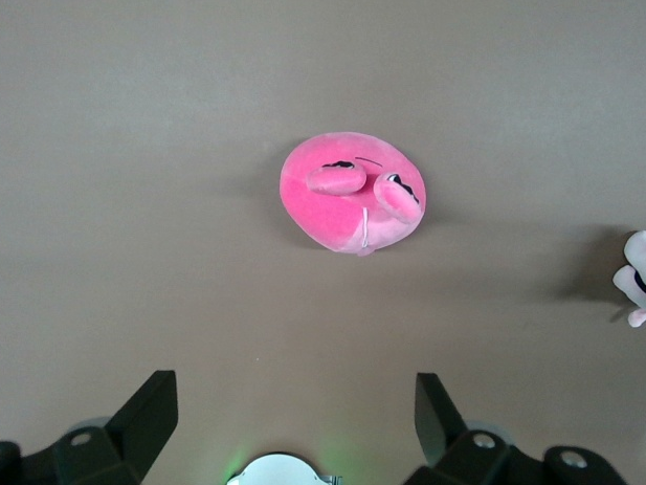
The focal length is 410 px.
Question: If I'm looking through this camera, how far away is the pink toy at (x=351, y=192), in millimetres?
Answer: 417 mm.

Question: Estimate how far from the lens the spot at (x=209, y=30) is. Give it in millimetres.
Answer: 539 mm.

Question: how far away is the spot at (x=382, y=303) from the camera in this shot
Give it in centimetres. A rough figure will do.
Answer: 61 cm.

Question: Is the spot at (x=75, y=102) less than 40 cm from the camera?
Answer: Nope.

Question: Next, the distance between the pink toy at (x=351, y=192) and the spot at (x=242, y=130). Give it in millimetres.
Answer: 229 mm.

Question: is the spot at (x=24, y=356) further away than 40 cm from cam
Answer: Yep.

